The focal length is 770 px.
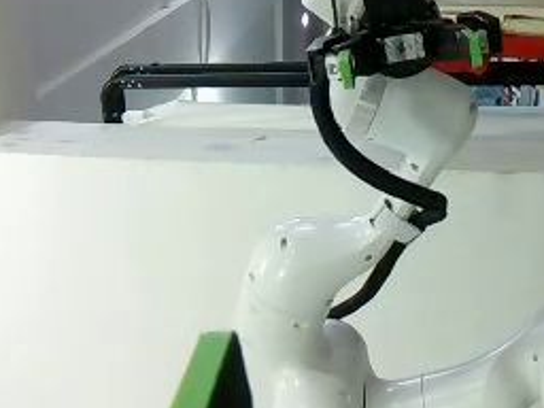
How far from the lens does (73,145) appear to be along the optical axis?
84.90 inches

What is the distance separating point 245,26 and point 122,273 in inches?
119.47

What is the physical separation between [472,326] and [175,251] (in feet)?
2.745

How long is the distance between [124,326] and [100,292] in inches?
4.88

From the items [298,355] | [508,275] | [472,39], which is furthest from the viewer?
[508,275]

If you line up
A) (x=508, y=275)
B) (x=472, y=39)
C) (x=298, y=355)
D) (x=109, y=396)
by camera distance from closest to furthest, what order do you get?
(x=472, y=39)
(x=298, y=355)
(x=508, y=275)
(x=109, y=396)

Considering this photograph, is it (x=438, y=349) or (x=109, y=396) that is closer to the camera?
(x=438, y=349)

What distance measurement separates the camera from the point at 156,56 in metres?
3.568

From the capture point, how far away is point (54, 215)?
2166 millimetres

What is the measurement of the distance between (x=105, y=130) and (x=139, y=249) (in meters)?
0.400

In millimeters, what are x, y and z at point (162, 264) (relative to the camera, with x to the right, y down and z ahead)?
(-309, 170, 2150)

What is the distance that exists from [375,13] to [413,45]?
42 millimetres

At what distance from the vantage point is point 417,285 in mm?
2020

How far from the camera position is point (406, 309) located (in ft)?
6.742

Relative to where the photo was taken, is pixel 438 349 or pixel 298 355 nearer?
pixel 298 355

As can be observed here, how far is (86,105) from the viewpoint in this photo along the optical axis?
2.937m

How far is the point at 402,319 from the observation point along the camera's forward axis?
6.790 feet

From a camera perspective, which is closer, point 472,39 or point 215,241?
point 472,39

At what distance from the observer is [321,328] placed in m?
0.875

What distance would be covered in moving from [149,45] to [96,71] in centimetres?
55.1

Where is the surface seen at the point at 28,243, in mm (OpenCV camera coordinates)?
(-727, 126, 2228)

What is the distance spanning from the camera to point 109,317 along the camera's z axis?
7.454 ft

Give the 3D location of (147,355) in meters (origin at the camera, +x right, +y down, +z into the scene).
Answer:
(-0.385, 0.458, 2.300)
